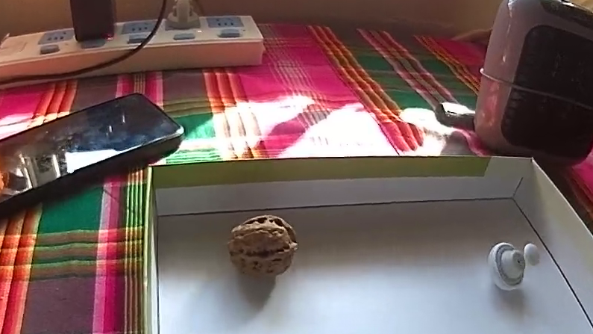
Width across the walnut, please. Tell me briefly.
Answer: The real width of the walnut is roughly 0.032 m.
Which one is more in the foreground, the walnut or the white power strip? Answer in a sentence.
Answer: Comparing the walnut and the white power strip, the smaller distance from the camera belongs to the walnut.
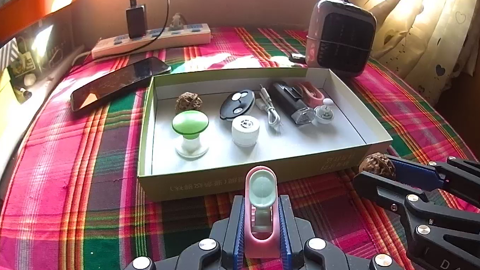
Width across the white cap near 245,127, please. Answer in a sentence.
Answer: The real width of the white cap near 245,127 is roughly 0.026 m.
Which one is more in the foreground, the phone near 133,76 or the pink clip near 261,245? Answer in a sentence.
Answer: Comparing the phone near 133,76 and the pink clip near 261,245, the smaller distance from the camera belongs to the pink clip.
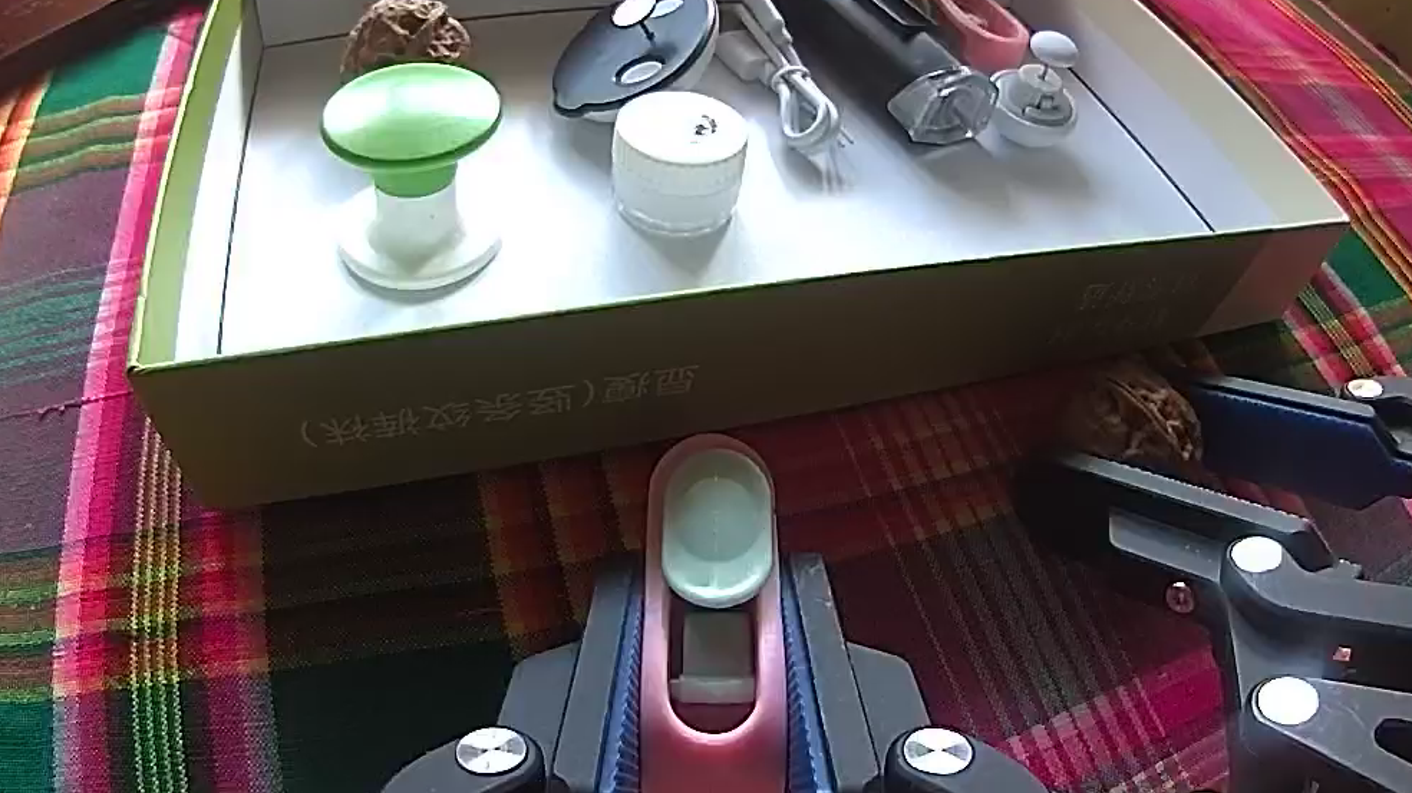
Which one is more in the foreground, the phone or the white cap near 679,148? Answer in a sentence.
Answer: Comparing the phone and the white cap near 679,148, the smaller distance from the camera belongs to the white cap.
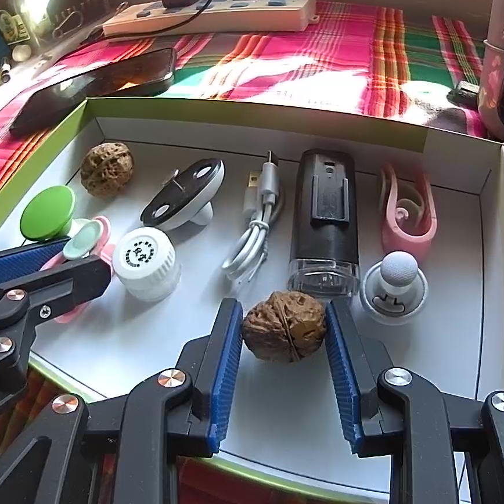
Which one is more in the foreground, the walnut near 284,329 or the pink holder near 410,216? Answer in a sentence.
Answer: Comparing the walnut near 284,329 and the pink holder near 410,216, the smaller distance from the camera belongs to the walnut.
